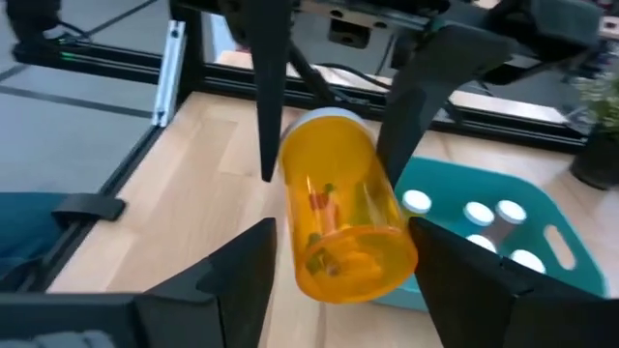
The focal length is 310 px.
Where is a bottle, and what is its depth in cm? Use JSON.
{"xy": [353, 246], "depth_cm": 9.1}
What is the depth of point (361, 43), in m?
0.155
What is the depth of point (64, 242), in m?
0.286
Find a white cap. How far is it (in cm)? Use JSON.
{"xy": [478, 213], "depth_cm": 30.4}
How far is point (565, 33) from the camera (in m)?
0.115
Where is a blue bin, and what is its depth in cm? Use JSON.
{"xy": [456, 184], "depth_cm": 34.5}
